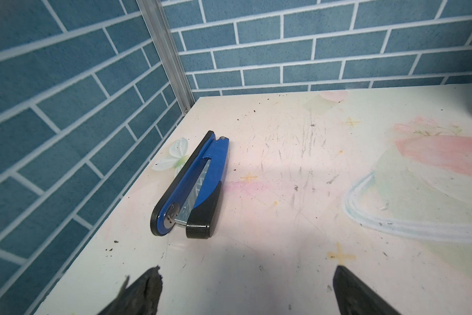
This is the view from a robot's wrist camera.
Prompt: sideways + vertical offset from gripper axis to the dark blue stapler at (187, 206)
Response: 70 millimeters left, 46 millimeters down.

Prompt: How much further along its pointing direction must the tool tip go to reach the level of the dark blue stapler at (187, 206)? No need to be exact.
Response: 109 millimeters.

